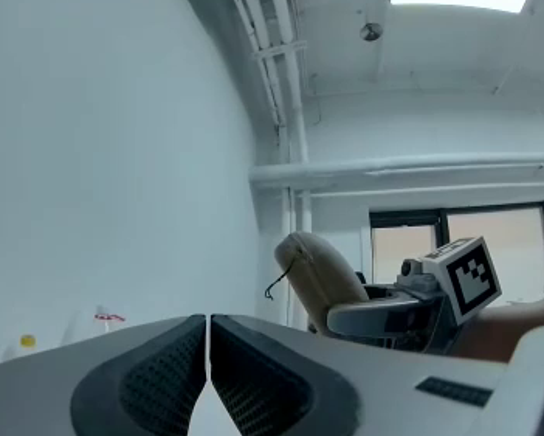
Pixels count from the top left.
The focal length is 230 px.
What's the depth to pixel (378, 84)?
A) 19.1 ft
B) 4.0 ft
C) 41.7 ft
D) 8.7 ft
D
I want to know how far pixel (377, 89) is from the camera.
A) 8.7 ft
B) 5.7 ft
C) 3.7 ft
A
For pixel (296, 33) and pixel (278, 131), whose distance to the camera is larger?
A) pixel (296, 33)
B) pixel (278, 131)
B
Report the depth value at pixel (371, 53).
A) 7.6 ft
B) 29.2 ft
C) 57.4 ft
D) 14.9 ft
A
